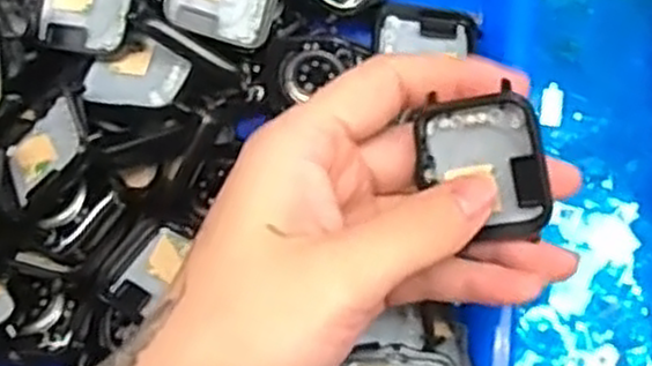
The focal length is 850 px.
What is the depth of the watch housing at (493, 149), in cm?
25.8
